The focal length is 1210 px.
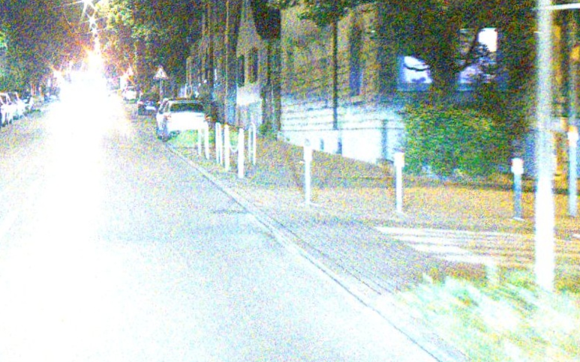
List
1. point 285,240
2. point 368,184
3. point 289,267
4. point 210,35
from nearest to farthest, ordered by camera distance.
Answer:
point 289,267 < point 285,240 < point 368,184 < point 210,35

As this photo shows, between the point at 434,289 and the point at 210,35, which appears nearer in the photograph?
the point at 434,289

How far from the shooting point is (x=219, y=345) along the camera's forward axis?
7.74m

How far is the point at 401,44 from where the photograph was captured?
28.4 meters

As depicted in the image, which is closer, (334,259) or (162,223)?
(334,259)

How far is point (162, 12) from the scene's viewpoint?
63.2 meters

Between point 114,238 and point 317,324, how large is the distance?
541cm

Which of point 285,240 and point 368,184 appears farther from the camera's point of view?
point 368,184

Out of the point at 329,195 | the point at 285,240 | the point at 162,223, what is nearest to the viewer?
the point at 285,240

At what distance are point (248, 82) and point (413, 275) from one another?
141 feet

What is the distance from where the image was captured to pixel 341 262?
11.5 m

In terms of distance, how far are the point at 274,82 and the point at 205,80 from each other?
94.0ft

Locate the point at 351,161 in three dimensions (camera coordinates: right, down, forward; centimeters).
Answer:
(148, -47, 3002)

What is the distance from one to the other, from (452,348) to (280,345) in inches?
42.5

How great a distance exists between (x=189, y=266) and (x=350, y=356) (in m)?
3.78

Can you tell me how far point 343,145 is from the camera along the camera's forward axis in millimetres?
32561

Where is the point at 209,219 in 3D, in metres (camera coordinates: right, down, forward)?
(-1.04, 0.48, 15.74)

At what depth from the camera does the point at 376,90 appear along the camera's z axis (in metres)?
28.8

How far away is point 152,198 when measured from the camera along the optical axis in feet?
61.2

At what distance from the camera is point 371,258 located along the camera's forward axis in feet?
39.4

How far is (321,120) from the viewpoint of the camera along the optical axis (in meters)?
35.9

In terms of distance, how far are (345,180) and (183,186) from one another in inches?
131

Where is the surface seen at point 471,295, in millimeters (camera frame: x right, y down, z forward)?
(1383, 836, 9694)
